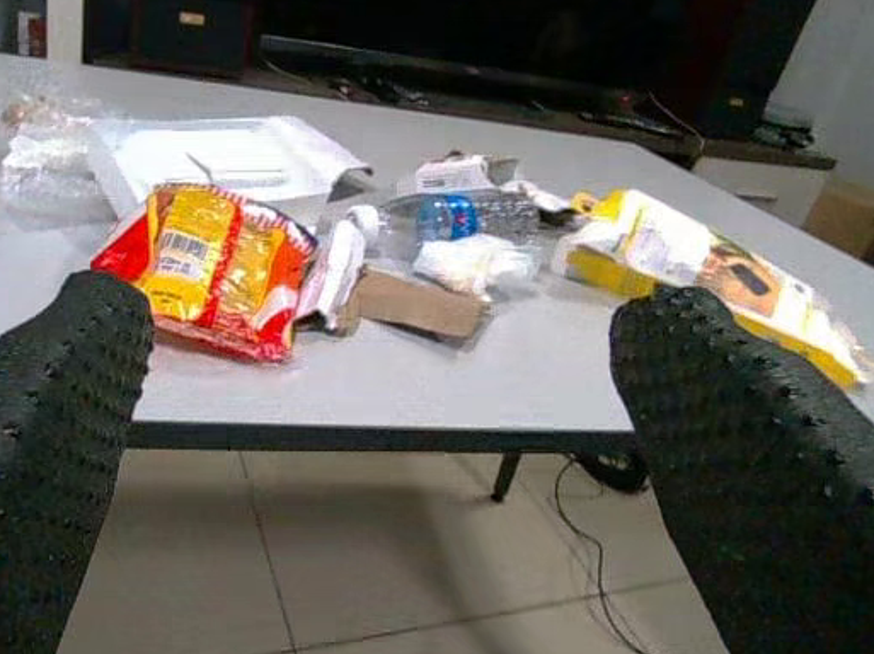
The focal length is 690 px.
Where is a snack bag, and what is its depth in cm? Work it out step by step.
Pixel: (208, 263)
Opposite edges: (118, 232), (301, 299)
Span in the image = sqrt((301 - 118)^2 + (299 - 232)^2) = 195 px
Real span ≈ 10.7 cm
Distance from the camera = focal length * real span / span in the image = 690 * 10.7 / 195 = 37.9 cm
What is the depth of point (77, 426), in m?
0.073
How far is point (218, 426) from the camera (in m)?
0.310
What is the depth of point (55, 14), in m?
1.251
